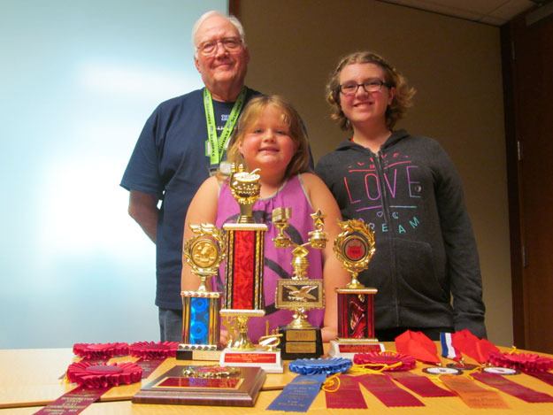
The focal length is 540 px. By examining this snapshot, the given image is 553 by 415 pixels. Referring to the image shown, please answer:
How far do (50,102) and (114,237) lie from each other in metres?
0.71

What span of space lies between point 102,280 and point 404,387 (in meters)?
1.84

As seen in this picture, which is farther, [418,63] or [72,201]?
[418,63]

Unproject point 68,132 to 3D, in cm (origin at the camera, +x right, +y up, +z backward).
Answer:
(-98, 35, -256)

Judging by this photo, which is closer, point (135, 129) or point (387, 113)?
point (387, 113)

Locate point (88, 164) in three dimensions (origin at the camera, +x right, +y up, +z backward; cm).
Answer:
(-89, 20, -256)

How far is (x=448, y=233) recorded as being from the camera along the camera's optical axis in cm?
175

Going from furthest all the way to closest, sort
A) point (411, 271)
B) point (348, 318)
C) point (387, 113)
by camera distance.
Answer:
point (387, 113)
point (411, 271)
point (348, 318)

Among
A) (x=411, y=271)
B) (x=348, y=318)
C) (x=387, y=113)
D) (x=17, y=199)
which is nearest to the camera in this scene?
(x=348, y=318)

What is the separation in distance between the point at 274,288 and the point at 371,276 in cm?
39

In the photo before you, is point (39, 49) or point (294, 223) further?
point (39, 49)

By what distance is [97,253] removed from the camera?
249cm

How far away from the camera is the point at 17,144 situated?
8.18ft

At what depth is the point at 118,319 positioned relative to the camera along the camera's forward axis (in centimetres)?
248

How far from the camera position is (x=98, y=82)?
2639 millimetres

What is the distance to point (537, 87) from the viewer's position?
355 centimetres

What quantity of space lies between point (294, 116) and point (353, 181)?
317 mm

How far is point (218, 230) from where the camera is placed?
1.23 metres

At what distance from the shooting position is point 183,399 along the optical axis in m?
0.82

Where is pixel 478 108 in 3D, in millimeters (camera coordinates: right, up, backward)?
(1420, 697, -3820)

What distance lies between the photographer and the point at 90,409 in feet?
2.61

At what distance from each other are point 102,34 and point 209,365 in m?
2.14

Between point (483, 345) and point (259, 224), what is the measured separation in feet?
1.88
